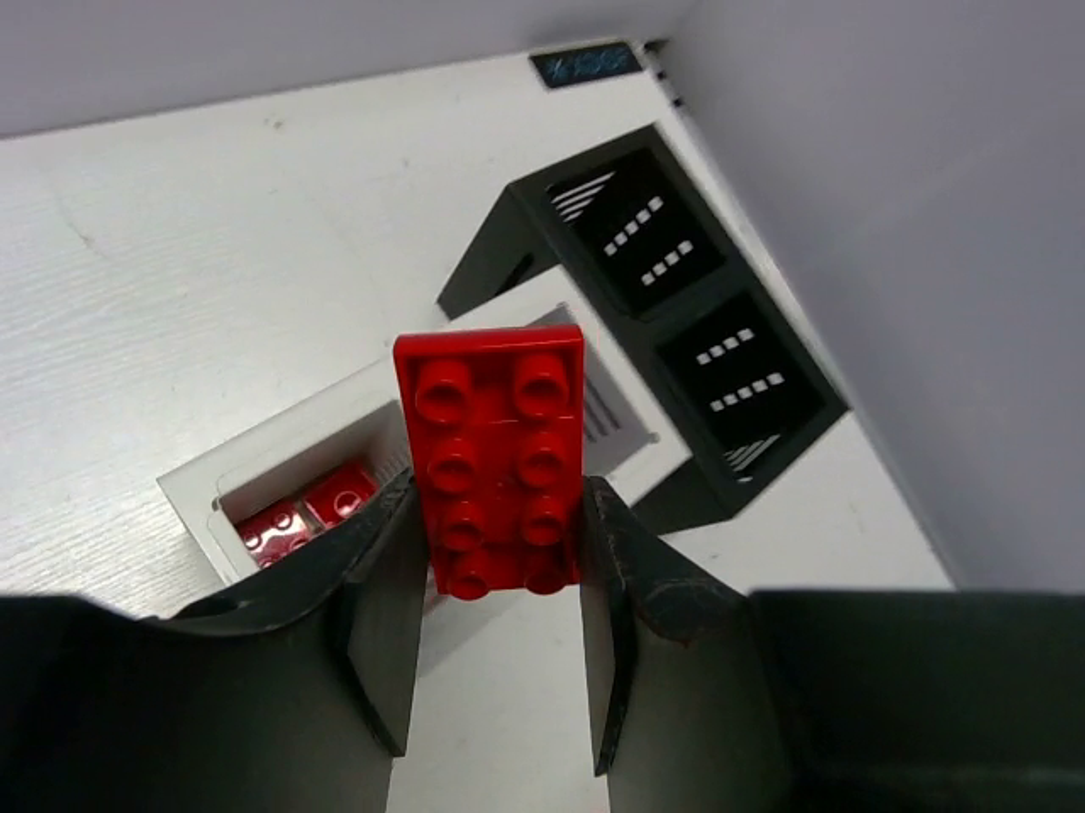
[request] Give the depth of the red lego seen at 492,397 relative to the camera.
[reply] about 4.9 inches
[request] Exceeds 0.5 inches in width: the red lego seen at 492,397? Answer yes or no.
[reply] yes
